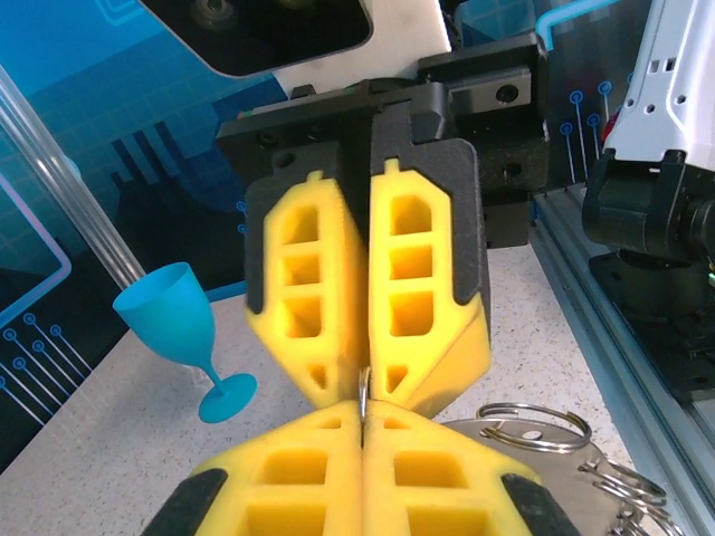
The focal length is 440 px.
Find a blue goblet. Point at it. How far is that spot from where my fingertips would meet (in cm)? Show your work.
Where the fingertips would meet: pixel (363, 427), depth ≈ 9.3 cm
Blue goblet: pixel (164, 307), depth ≈ 41.3 cm
Forward = object depth - fingertip depth = 41.3 - 9.3 = 32.0 cm
Right of the fingertips ≈ -18.5 cm
Down from the fingertips ≈ 0.4 cm
Distance = √(forward² + right² + down²) = √(32.0² + (-18.5)² + 0.4²) = 37.0 cm
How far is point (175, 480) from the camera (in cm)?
42.9
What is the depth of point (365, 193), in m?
0.139
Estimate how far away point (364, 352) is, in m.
0.114
